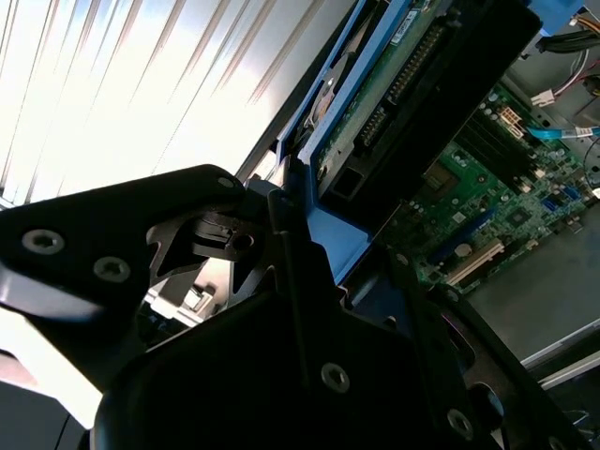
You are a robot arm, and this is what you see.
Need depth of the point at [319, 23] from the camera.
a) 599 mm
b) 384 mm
b
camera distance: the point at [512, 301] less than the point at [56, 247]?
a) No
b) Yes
a
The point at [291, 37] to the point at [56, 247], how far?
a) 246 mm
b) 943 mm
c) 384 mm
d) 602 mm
c
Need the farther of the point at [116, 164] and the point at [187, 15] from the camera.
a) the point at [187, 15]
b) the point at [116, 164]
b
